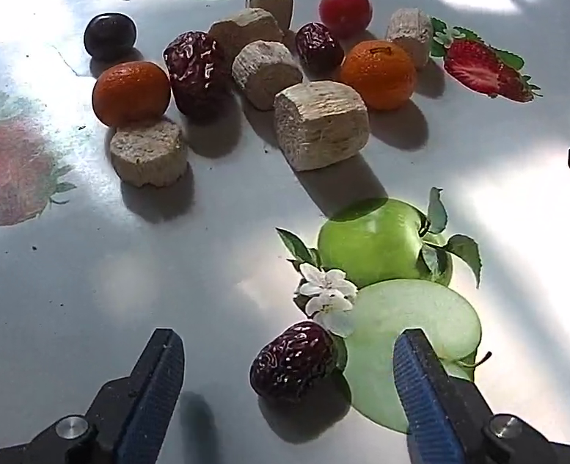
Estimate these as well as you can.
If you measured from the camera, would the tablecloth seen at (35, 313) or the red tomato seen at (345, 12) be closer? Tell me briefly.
Going with the tablecloth.
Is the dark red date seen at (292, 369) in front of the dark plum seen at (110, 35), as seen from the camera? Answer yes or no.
Yes.
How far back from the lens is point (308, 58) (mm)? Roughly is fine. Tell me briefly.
The camera is 204 mm from point (308, 58).
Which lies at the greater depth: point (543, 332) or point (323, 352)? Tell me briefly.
Farther: point (543, 332)
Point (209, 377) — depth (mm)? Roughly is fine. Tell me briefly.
The depth is 132 mm.
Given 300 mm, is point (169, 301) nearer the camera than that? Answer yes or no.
Yes.
